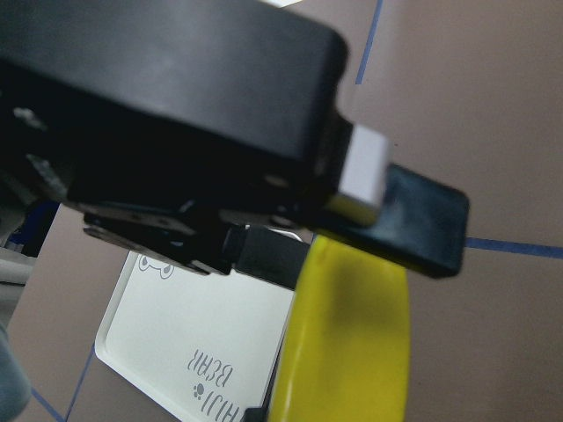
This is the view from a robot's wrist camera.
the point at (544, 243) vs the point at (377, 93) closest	point at (544, 243)
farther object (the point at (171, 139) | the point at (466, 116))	point at (466, 116)
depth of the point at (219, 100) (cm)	7.6
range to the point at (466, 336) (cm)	36.4
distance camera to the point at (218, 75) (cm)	7.7
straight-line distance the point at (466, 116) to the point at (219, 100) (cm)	43.1
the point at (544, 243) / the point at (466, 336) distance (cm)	10.6
